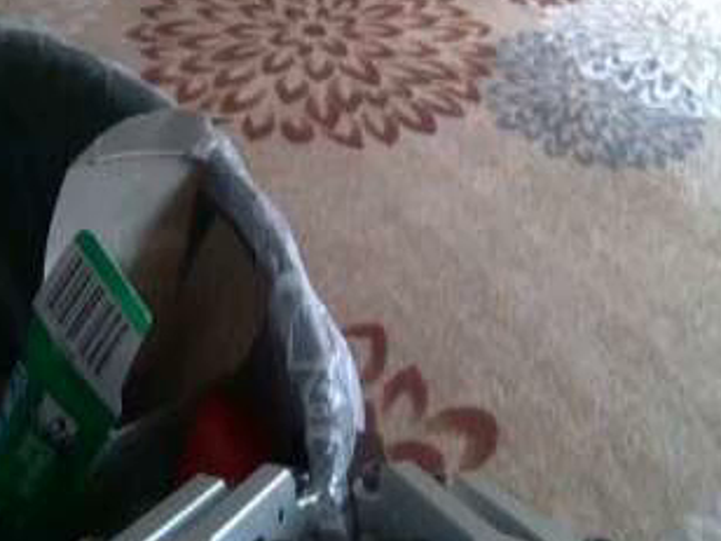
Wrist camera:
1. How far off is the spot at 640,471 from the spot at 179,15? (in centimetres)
86.4 cm.
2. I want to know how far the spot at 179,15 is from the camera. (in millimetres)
1203 mm.
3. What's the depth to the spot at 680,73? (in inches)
47.2 in.
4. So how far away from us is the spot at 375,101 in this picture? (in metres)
1.061 m.
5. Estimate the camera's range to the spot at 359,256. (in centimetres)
83.1 cm.
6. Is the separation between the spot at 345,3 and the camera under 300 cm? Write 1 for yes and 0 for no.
1
